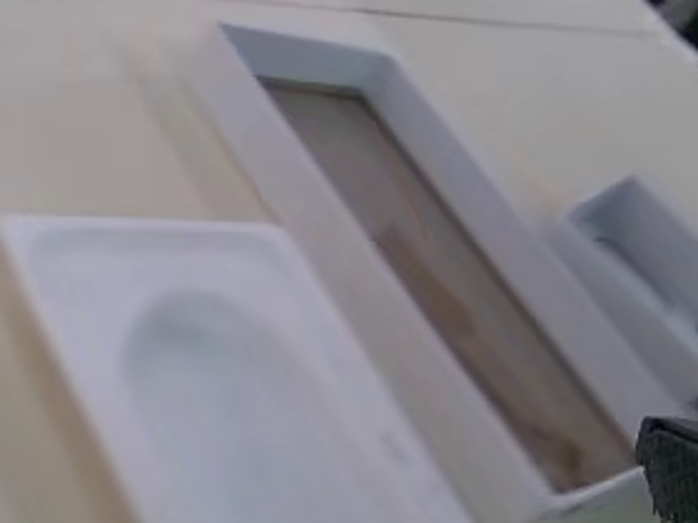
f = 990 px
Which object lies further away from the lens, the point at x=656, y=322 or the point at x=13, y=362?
the point at x=656, y=322
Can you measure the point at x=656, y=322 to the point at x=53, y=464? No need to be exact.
about 0.26m
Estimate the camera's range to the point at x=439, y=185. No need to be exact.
about 0.37m
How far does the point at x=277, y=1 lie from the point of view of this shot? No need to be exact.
about 0.41m
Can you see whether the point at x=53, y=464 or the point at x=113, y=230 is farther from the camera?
the point at x=113, y=230
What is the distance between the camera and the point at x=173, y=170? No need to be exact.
about 0.28m
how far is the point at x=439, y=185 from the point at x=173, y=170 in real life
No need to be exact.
about 0.12m
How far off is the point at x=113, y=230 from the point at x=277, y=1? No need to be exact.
about 0.20m
